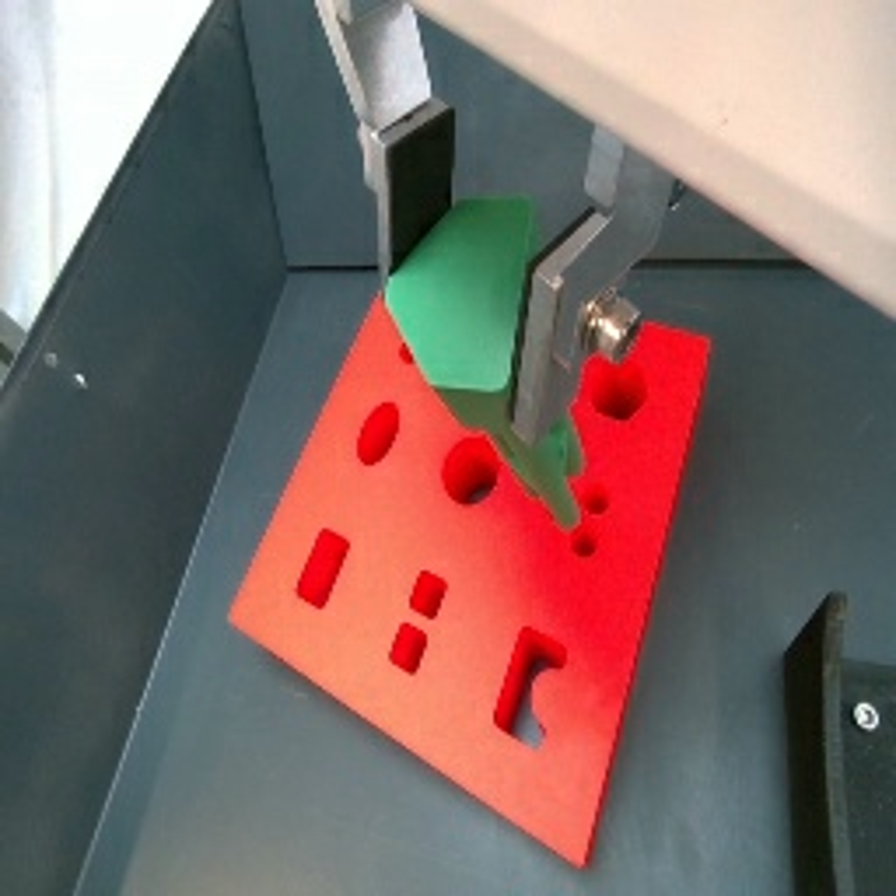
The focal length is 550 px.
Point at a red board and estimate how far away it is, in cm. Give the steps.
Pixel: (400, 568)
Endpoints: (279, 510), (649, 602)
Size in the image = √((649 − 279)² + (602 − 510)²) = 381 px
Physical size ≈ 23.0 cm
Depth = focal length × physical size ÷ size in the image = 550 × 23.0 ÷ 381 = 33.2 cm
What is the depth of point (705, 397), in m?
0.365
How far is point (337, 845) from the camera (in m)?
0.322
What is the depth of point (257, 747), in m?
0.358
